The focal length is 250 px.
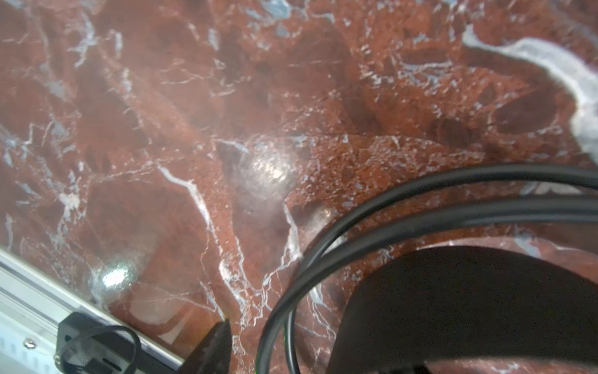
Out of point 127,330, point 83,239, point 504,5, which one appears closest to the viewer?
point 504,5

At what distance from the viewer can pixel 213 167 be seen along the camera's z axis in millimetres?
115

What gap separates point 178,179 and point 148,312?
10.1 cm

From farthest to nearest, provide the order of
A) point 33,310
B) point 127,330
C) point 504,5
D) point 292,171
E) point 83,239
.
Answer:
point 33,310
point 127,330
point 83,239
point 292,171
point 504,5

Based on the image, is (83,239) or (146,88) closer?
(146,88)

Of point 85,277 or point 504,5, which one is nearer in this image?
point 504,5

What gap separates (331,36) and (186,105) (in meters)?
0.064

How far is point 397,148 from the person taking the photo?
0.095 m

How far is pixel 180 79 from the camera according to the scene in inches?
4.11

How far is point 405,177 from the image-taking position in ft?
0.322

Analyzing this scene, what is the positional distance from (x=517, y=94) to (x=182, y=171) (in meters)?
0.133

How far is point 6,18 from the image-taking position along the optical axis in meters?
0.112

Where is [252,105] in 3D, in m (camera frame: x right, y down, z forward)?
(-0.018, -0.030, 0.101)

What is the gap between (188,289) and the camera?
0.150m

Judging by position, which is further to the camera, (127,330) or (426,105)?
(127,330)

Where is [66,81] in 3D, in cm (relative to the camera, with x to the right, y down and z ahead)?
(-10.5, -4.5, 11.7)

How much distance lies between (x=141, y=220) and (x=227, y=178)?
0.061 m

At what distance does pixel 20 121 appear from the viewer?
0.131 metres

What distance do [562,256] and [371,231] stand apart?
74 mm

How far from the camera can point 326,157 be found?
102 mm

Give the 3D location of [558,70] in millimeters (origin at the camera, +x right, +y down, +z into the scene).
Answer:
(79, -33, 77)

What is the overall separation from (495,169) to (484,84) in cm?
2.8

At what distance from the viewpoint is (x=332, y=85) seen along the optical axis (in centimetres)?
9.2
